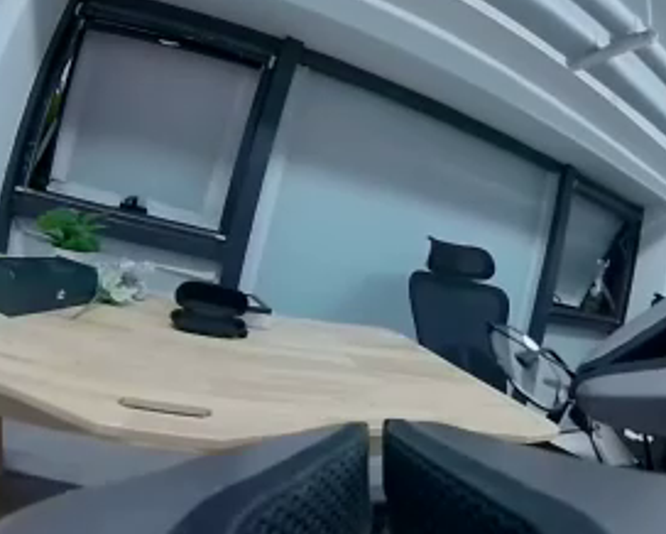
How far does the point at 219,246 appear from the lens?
56.17 inches

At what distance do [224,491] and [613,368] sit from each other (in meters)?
0.17

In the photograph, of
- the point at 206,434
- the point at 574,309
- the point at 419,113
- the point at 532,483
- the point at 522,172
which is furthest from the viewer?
the point at 574,309

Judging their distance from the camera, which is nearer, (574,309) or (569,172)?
(569,172)

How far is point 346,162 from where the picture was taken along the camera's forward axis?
1624mm

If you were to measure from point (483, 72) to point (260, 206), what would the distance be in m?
1.13

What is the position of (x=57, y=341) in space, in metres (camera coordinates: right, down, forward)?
(-0.457, 0.125, 0.544)

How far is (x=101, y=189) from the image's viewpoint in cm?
144.2

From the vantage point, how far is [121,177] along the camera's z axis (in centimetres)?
145.5

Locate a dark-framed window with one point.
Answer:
(148, 135)

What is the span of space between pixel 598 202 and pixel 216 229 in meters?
2.44

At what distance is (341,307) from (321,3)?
4.165ft

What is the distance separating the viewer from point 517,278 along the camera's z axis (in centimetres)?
200.1

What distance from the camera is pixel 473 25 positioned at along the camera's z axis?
1.27 metres

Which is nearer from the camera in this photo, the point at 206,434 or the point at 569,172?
the point at 206,434

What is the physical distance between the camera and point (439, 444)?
0.08 meters

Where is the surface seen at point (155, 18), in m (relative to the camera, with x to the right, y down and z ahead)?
(-0.729, -0.973, 1.240)

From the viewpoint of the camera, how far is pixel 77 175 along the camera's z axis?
1401 mm
